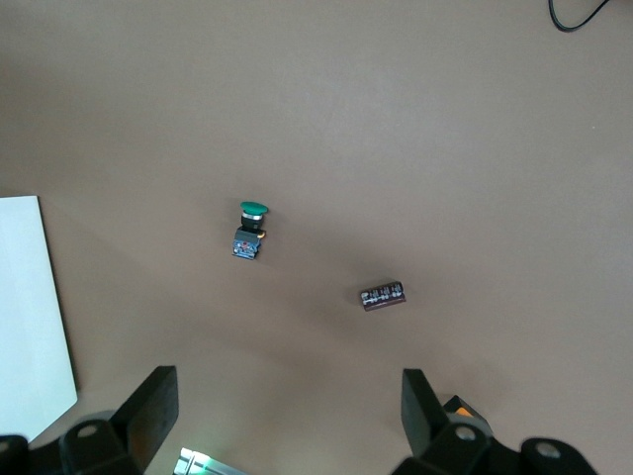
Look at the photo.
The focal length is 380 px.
Operator: How far into the scene is the surface at (x=557, y=299), counting from the camera? In centimeters, please. Number only.
Robot: 55.4
Operator: Where along the depth axis is the surface at (x=275, y=296), counting from the camera? In centimeters, please. Number only.
Robot: 58.8
Operator: Kindly provide the distance between the surface at (x=64, y=173) and the surface at (x=154, y=317). In centimeters, please. Number only.
Robot: 25.9
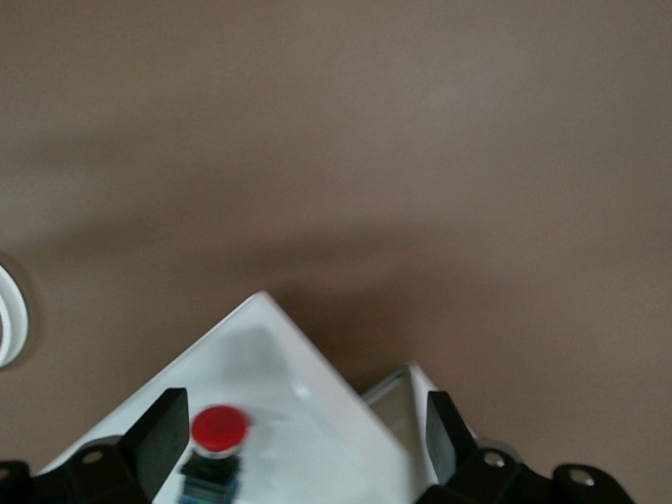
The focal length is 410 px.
Operator: How far into the scene is the surface at (x=328, y=209), counting from the camera? In centimeters, please. Number only.
Robot: 39.8
Operator: Where along the depth axis is the surface at (x=539, y=312), counting from the camera? In centimeters, please. Number only.
Robot: 39.9
Operator: Kindly provide the distance between the surface at (x=328, y=209) and the surface at (x=158, y=290). In centimeters, please. Number only.
Robot: 20.4
